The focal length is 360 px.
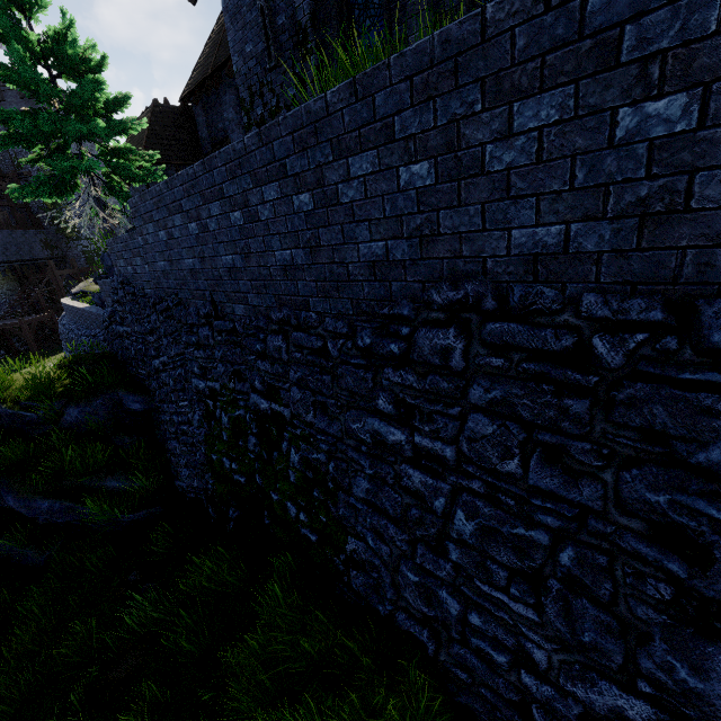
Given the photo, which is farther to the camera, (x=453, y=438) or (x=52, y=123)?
(x=52, y=123)

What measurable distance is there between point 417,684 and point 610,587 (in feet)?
6.73

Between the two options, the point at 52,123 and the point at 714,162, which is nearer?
the point at 714,162

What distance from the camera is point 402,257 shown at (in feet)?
10.6

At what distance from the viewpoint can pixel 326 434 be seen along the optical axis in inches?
182

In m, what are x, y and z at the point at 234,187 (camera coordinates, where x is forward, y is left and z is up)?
(4.73, 1.65, 2.27)

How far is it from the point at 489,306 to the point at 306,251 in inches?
89.5

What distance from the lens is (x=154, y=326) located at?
8.69 m

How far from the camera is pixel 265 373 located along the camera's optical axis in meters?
5.55

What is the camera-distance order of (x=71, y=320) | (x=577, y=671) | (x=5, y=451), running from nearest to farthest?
(x=577, y=671) < (x=5, y=451) < (x=71, y=320)

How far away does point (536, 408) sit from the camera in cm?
261

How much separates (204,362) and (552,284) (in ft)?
20.7

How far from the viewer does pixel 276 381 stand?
17.4ft

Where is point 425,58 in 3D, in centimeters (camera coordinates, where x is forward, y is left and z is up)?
(255, -46, 214)

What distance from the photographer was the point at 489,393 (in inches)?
111

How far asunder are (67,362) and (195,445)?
6776mm

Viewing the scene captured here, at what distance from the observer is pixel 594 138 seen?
2049 mm

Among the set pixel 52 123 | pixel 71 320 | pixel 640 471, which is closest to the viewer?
pixel 640 471

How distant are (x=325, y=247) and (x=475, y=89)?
6.50 feet

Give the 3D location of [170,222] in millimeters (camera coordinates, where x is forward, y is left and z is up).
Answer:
(6516, 3431, 2494)

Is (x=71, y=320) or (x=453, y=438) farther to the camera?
(x=71, y=320)

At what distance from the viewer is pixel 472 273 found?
9.25ft

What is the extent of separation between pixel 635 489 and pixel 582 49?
2.57m
